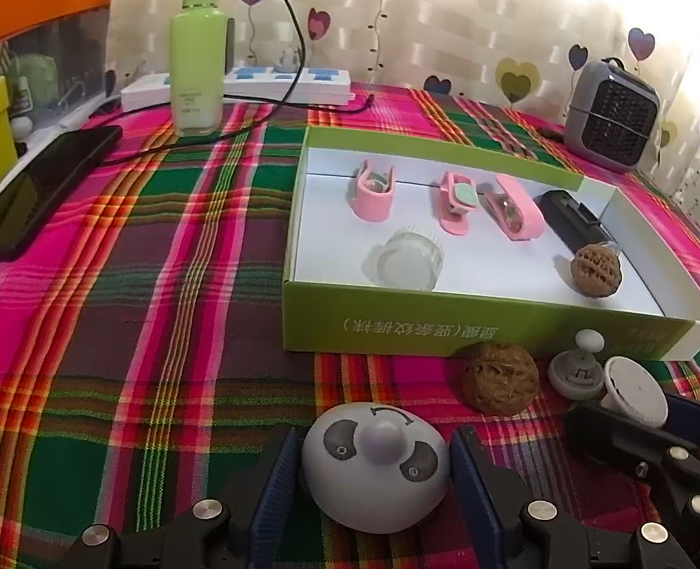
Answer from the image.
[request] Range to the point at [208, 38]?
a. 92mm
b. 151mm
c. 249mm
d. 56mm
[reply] c
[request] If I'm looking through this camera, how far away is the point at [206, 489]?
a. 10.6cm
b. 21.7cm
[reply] a
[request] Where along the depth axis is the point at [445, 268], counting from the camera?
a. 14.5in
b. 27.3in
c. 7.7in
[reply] c
